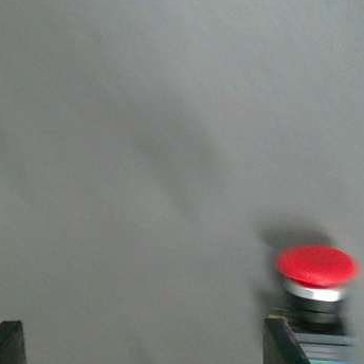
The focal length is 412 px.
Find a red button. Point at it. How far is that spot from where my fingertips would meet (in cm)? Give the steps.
Where the fingertips would meet: at (145, 346), depth ≈ 16.4 cm
Red button: at (316, 273), depth ≈ 21.7 cm
Forward = object depth - fingertip depth = 21.7 - 16.4 = 5.3 cm
Right of the fingertips ≈ 8.7 cm
Down from the fingertips ≈ -1.9 cm
Straight-line distance = sqrt(forward^2 + right^2 + down^2) = sqrt(5.3^2 + 8.7^2 + (-1.9)^2) = 10.4 cm
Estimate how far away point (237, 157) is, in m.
0.235
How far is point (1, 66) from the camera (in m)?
0.257
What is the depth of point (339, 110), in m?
0.219
